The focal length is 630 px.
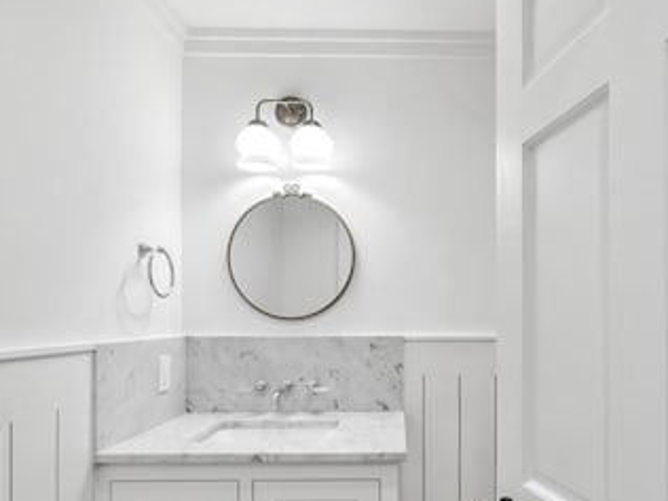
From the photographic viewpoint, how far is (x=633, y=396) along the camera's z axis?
2.04 ft

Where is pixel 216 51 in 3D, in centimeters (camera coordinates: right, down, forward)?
(-44, -76, 264)

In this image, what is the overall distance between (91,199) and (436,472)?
153 centimetres

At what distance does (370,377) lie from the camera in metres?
2.44

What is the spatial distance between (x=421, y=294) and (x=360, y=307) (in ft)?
0.82

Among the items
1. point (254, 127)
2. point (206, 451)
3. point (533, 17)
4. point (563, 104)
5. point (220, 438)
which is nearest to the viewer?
point (563, 104)

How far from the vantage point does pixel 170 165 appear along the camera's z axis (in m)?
2.52

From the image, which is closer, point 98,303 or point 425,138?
point 98,303

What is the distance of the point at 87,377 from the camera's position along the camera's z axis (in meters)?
1.77

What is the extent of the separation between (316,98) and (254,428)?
51.5 inches

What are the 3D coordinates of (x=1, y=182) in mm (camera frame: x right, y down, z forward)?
(-691, -132, 1439)

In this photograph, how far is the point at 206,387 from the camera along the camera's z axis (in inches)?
98.1

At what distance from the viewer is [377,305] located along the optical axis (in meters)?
2.51

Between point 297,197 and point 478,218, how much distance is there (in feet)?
2.40

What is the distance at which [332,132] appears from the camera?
2609 mm

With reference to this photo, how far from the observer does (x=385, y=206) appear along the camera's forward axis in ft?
8.39

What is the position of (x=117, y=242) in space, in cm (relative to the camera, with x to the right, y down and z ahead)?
(-65, -1, 202)

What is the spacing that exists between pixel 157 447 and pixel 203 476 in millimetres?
172

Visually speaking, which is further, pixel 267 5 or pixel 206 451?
pixel 267 5

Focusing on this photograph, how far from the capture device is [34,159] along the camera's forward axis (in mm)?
1574

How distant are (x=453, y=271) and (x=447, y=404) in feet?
1.74

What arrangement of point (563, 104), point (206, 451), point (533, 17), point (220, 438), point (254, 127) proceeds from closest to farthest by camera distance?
point (563, 104) → point (533, 17) → point (206, 451) → point (220, 438) → point (254, 127)

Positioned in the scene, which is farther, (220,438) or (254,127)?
(254,127)
